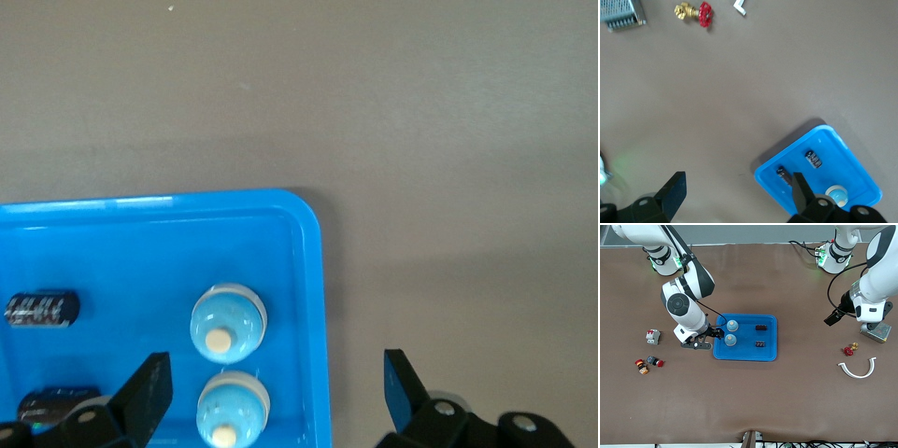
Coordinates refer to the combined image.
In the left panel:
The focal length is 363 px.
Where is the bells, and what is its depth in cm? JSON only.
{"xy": [229, 322], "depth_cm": 28.4}
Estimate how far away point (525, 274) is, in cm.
29.8
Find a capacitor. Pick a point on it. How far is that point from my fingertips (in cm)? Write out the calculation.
Where the fingertips would meet: pixel (277, 356), depth ≈ 16.4 cm
Capacitor: pixel (42, 309), depth ≈ 29.8 cm
Ahead = object depth - fingertip depth = 29.8 - 16.4 = 13.4 cm
Right of the fingertips ≈ -20.5 cm
Down from the fingertips ≈ 1.0 cm
Distance = √(ahead² + right² + down²) = √(13.4² + (-20.5)² + 1.0²) = 24.5 cm
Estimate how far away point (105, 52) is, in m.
0.289
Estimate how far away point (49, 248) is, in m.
0.317
